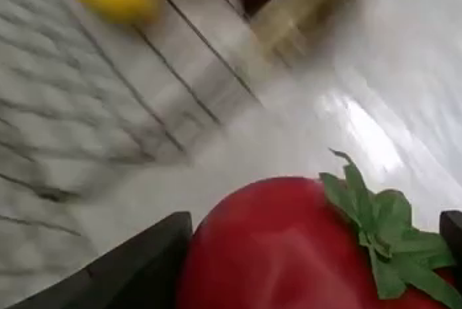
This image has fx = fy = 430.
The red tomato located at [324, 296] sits 3.0 inches from the camera.
